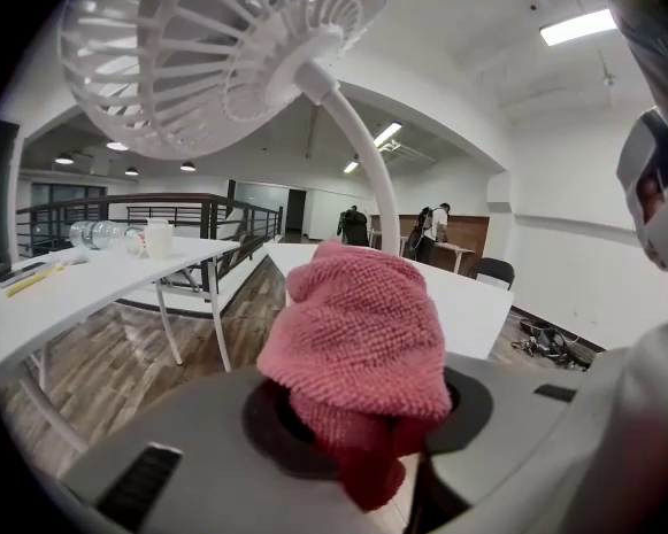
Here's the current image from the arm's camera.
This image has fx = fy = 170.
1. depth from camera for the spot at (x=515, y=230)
166.1 cm
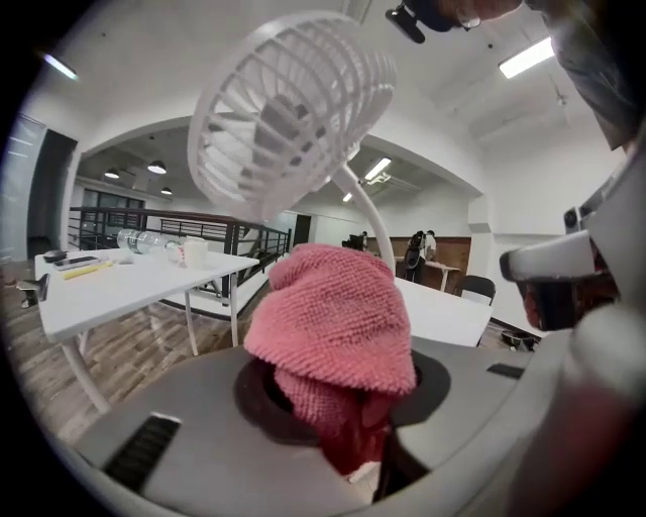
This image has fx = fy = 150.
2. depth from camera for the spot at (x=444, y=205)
296.8 cm
